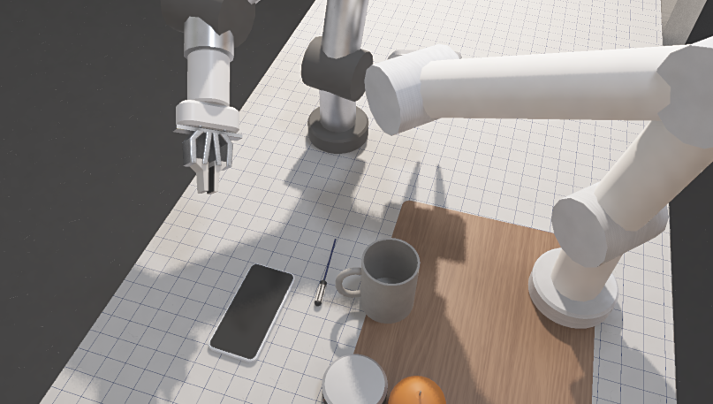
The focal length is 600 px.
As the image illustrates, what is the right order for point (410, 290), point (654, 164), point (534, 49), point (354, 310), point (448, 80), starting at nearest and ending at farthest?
point (654, 164)
point (448, 80)
point (410, 290)
point (354, 310)
point (534, 49)

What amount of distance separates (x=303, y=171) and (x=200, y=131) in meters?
0.312

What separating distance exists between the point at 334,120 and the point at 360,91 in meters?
0.076

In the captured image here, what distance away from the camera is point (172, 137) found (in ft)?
7.382

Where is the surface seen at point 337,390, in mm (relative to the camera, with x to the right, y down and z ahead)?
(-25, 239, 756)

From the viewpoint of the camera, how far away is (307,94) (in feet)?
3.938

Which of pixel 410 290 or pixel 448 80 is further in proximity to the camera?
pixel 410 290

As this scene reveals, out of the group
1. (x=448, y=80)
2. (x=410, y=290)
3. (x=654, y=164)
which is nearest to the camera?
(x=654, y=164)

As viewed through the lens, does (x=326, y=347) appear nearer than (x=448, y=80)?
No

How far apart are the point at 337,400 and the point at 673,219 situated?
5.550 ft

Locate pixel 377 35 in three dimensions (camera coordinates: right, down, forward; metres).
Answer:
(0.048, -0.372, 1.339)

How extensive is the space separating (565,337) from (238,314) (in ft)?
1.539

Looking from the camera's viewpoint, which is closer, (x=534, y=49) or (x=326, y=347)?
(x=326, y=347)

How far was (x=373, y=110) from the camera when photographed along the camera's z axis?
0.813 metres

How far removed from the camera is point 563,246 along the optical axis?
2.575ft

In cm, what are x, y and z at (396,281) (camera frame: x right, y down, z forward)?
(6.0, 12.0, 90.3)

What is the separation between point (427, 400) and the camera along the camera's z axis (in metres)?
0.717

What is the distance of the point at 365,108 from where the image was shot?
1.174 metres

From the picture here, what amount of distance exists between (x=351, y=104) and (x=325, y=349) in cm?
43.1

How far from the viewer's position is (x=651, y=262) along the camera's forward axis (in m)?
0.937

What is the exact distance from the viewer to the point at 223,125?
2.572 ft

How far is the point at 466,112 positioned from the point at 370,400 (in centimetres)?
37.6

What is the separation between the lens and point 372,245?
0.830 meters
